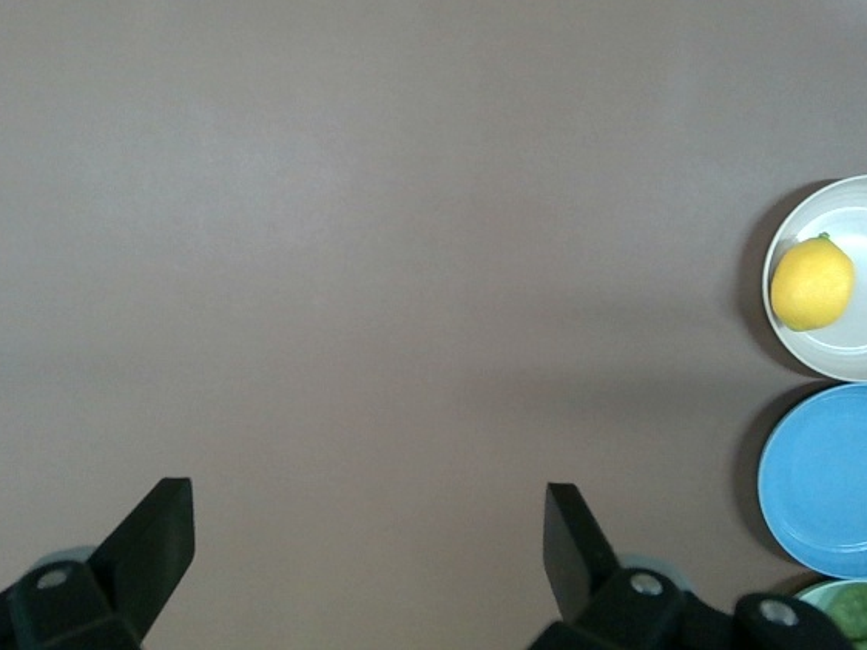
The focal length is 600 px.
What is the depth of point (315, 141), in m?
0.596
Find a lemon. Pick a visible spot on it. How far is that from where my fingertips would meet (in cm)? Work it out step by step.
Where the fingertips would meet: at (369, 512), depth ≈ 16.4 cm
Lemon: at (812, 286), depth ≈ 53.3 cm
Ahead = object depth - fingertip depth = 53.3 - 16.4 = 36.9 cm
Right of the fingertips ≈ 37.5 cm
Down from the fingertips ≈ -6.2 cm
Straight-line distance = √(ahead² + right² + down²) = √(36.9² + 37.5² + (-6.2)²) = 53.0 cm
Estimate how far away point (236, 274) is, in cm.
61.0
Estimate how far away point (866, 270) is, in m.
0.576
